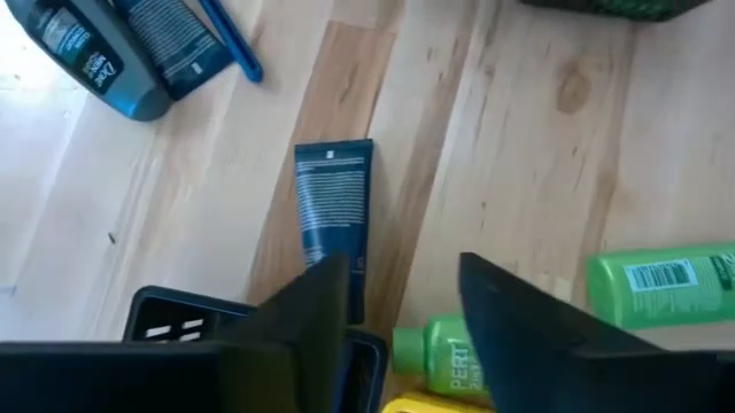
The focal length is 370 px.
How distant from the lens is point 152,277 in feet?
0.703

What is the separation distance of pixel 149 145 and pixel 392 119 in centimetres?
14.8

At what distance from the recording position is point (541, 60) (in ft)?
0.722

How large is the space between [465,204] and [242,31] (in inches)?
6.85

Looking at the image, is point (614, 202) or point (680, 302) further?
point (614, 202)

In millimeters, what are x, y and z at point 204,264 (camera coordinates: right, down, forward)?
(-95, 32, 214)

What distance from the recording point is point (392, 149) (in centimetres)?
21.8

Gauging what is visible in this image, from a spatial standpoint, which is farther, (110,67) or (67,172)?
(67,172)

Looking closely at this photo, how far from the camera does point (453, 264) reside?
0.207m

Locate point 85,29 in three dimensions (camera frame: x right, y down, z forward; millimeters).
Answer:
(-153, -97, 198)

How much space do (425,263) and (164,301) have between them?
0.129m

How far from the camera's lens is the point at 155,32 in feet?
0.717

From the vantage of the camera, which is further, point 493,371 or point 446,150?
point 446,150

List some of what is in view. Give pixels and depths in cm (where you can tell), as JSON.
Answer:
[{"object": "black mesh basket", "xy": [190, 333]}, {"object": "dark blue tube", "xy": [332, 212], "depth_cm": 19.6}, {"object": "green bottle", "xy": [446, 358], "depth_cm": 17.8}]

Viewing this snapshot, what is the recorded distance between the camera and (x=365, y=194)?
0.204m

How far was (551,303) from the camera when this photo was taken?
0.239 ft

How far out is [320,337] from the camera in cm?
7.2

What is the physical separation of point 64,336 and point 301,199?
160mm
